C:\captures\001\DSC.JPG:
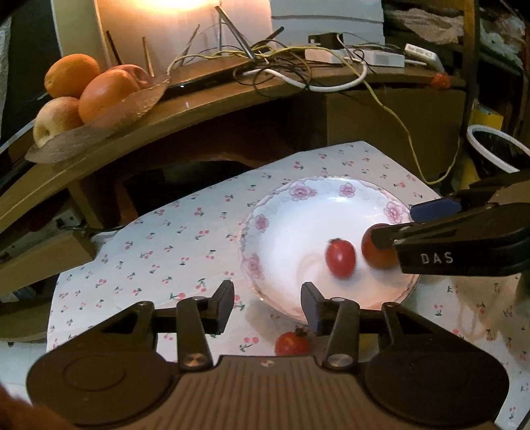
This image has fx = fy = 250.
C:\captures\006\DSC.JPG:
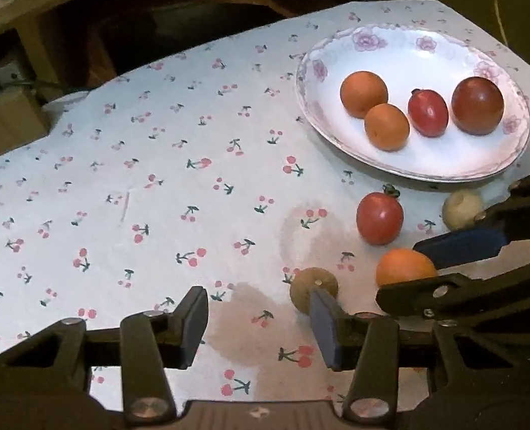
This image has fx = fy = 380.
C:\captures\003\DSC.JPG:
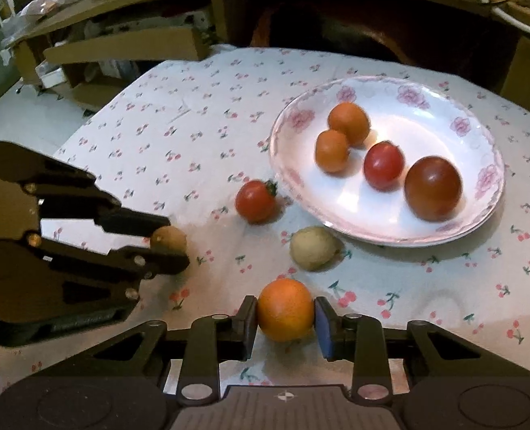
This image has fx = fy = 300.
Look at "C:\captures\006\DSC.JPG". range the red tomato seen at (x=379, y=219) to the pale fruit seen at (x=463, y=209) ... 5.3 cm.
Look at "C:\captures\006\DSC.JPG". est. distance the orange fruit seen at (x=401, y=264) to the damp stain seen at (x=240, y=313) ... 9.0 cm.
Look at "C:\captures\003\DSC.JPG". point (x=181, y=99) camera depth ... 33.8 cm.
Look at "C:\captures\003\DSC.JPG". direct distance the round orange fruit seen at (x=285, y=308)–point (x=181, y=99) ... 30.0 cm.
